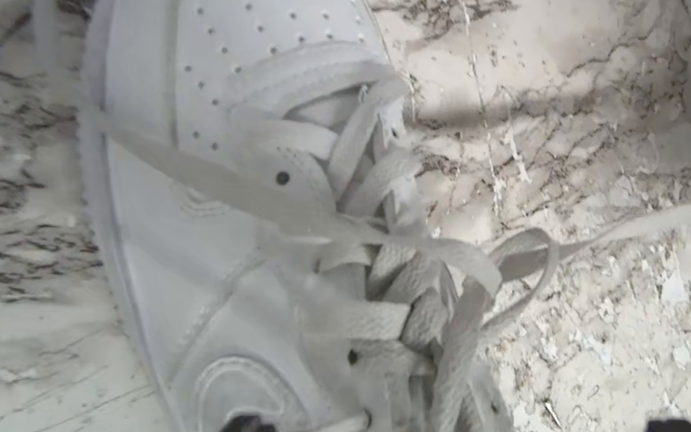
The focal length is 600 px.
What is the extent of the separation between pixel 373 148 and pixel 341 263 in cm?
3.4

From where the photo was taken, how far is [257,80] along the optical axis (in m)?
0.178

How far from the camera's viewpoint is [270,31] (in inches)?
7.13

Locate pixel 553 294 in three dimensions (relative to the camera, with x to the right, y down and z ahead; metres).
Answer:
(0.107, 0.037, 0.299)

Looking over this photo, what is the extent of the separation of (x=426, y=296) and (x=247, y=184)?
0.185 feet

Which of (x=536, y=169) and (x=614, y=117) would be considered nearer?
(x=536, y=169)

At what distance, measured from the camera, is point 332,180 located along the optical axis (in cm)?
17.6

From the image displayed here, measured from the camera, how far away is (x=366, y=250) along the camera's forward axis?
162 millimetres

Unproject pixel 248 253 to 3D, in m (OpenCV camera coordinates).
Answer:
(-0.025, 0.008, 0.178)

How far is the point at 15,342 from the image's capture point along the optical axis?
217mm

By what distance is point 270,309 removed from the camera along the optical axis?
0.173m

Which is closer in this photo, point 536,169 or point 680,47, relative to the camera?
point 536,169

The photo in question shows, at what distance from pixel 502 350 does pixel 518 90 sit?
0.120 m

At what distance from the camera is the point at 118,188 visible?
7.34 inches

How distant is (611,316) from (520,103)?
0.119 meters

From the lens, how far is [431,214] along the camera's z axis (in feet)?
0.898
